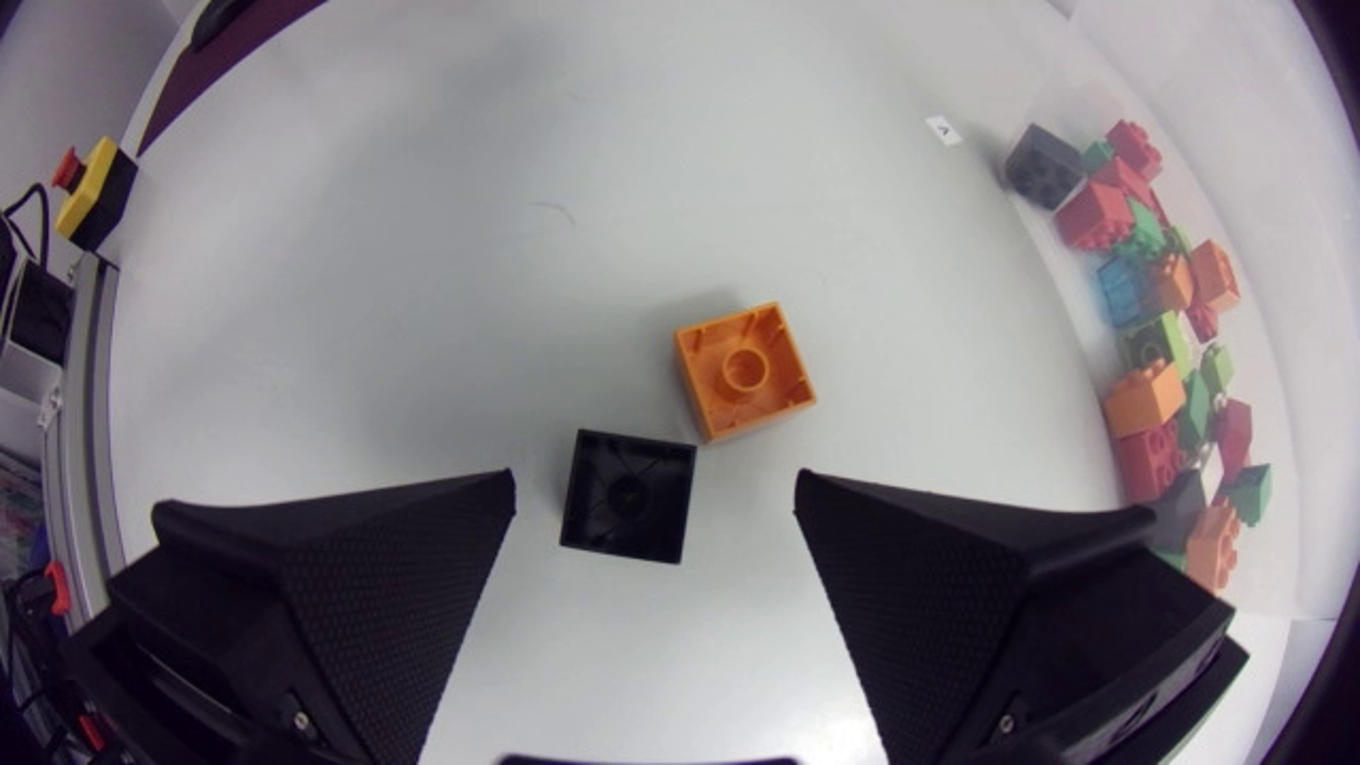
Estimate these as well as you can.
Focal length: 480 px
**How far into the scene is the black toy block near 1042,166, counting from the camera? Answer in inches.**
6.0

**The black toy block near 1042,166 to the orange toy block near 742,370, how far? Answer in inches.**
6.7

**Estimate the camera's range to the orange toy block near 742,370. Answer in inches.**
5.4

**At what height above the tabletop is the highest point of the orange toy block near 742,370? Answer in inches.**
0.9

